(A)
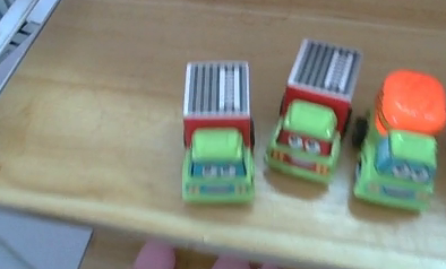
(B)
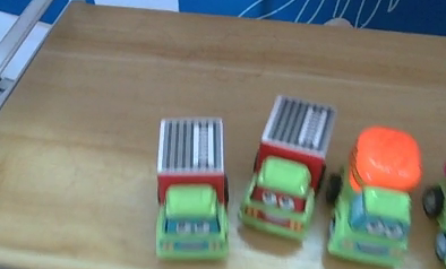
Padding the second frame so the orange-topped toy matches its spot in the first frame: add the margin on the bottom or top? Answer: bottom
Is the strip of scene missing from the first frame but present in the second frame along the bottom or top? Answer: top
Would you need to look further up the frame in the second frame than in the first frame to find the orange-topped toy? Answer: no
